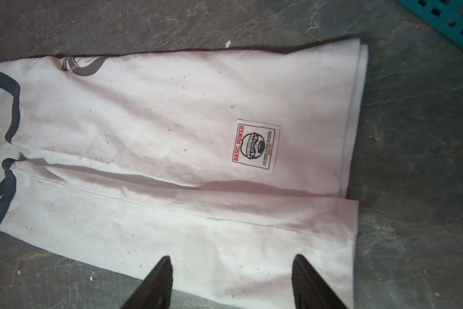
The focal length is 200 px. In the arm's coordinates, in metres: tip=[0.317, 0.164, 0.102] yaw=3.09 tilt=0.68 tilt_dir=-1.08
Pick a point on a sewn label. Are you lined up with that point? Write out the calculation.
Sewn label: pixel (256, 146)
Going straight down, the gripper lands at: (263, 228)
Gap right in the picture: about -0.006 m
Gap up in the picture: about 0.066 m
Picture right, in the arm's axes = (cos(yaw), sin(yaw)) = (cos(3.09), sin(3.09)) = (-0.999, 0.052)
Picture up, in the arm's axes = (-sin(yaw), cos(yaw)) = (-0.052, -0.999)
Move = gap right * picture right + gap up * picture up = -0.006 * (-0.999, 0.052) + 0.066 * (-0.052, -0.999) = (0.003, -0.066) m
Target = tip + move = (0.317, 0.164) + (0.003, -0.066) = (0.320, 0.098) m
Length of the move = sqrt(0.003^2 + (-0.066)^2) = 0.066 m
Lined up (within 0.02 m)? 0.066 >= 0.02, so no
